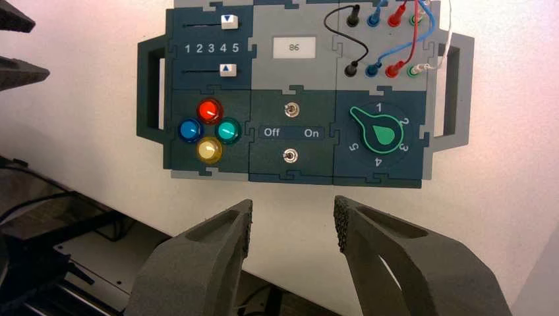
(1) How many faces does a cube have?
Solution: A cube has six faces.
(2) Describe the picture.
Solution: A robot gripper is open near a panel with sliders, colored buttons, toggle switches, a green dial and plugged-in cables on a light table.
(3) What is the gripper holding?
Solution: Nothing
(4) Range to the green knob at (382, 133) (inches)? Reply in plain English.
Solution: From the viewpoint of this photo, the green knob at (382, 133) is 11.7 inches away.
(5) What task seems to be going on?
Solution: Operating a control panel
